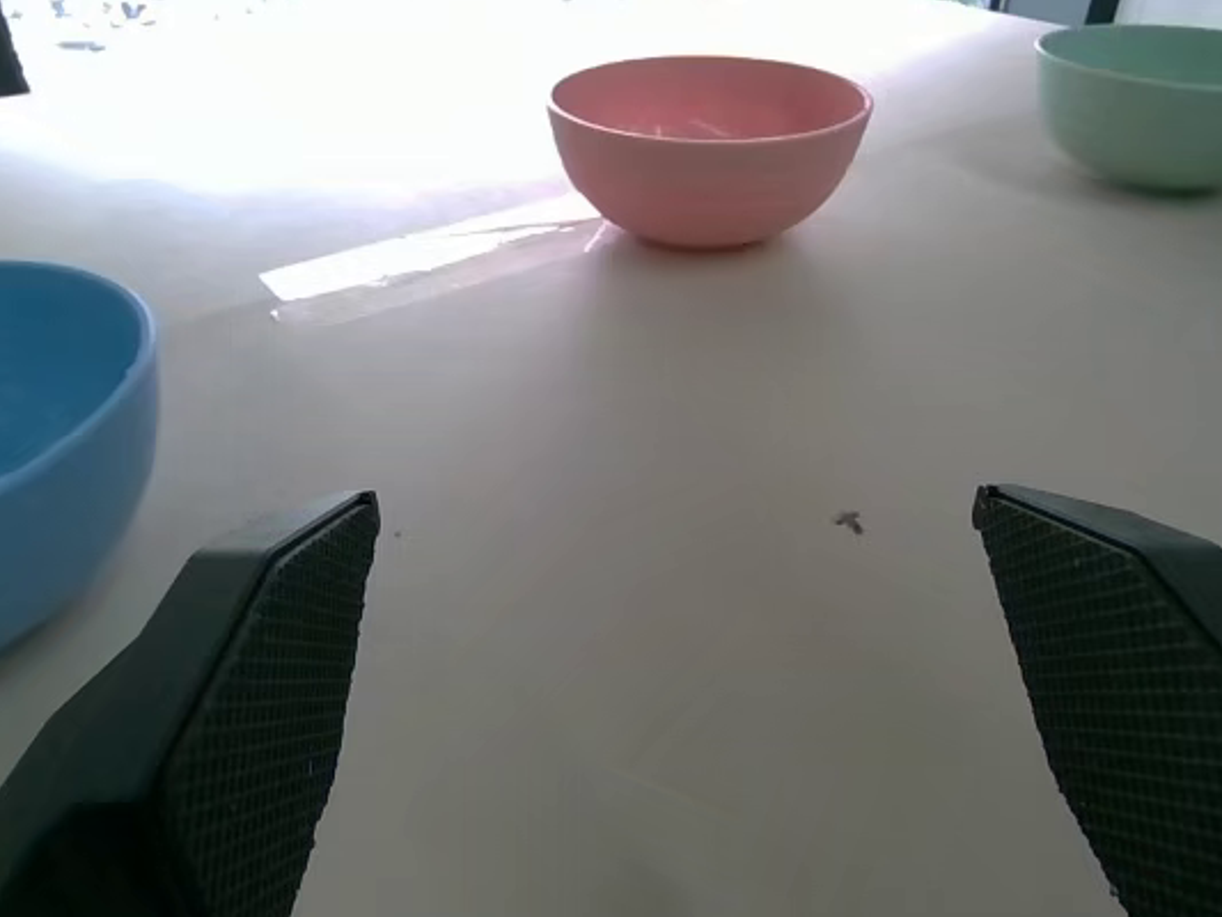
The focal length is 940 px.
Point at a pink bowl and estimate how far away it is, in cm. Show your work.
Location: (645, 147)
Endpoints: (560, 152), (854, 152)
Size in pixels = 854 - 560 = 294 px
Real size ≈ 11.1 cm
Distance = focal length × real size / size in pixels = 940 × 11.1 / 294 = 35.5 cm
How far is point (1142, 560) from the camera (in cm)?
7.6
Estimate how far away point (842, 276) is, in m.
0.372
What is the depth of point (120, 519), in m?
0.209
